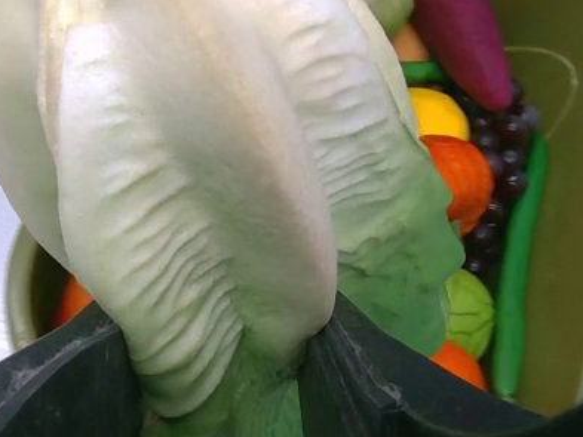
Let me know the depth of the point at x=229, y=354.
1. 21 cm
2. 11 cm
2
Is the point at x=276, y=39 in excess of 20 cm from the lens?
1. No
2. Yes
1
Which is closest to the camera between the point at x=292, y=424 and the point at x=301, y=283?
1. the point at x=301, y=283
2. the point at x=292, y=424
1
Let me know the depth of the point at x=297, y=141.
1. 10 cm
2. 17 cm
1
